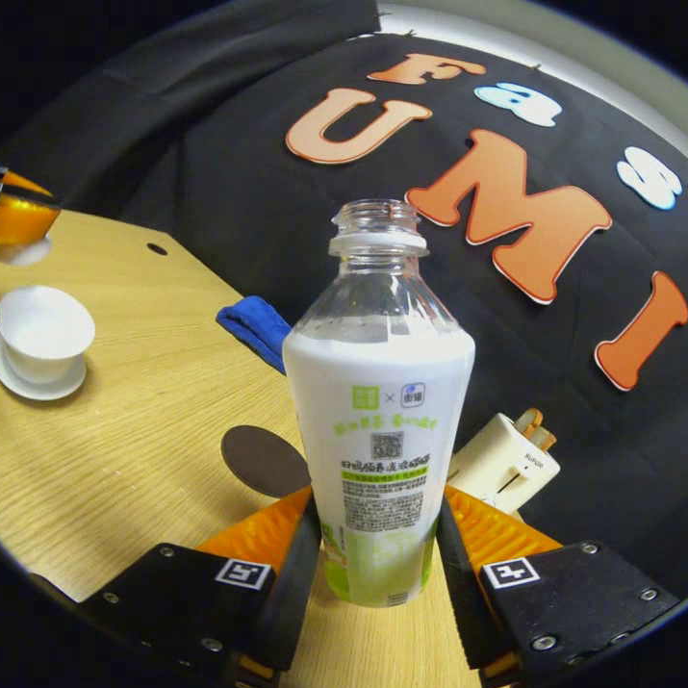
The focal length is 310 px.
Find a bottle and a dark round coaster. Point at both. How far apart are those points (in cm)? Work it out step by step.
Bottle: at (378, 349), depth ≈ 7.7 cm
Dark round coaster: at (263, 460), depth ≈ 27.1 cm
Gap across the image ≈ 16.1 cm
Depth gap = 27.1 − 7.7 = 19.4 cm
Straight-line distance = √(gap across the image² + depth gap²) = √(16.1² + 19.4²) = 25.2 cm
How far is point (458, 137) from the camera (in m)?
0.495
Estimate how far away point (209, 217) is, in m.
0.614
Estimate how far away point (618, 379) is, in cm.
50.8
